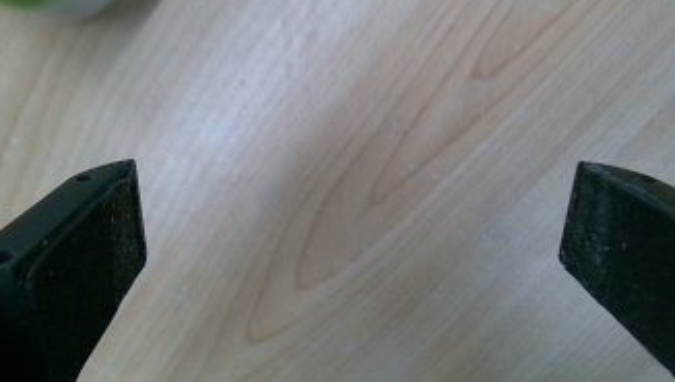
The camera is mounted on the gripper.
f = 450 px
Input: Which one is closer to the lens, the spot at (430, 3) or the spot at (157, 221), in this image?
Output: The spot at (430, 3) is nearer.
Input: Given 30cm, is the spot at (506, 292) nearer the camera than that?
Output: Yes.
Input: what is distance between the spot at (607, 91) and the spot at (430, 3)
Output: Roughly 5.8cm in a straight line.
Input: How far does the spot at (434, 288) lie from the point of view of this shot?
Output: Looks like 15.1cm.
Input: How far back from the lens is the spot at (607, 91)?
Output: It's roughly 13.4cm from the lens.
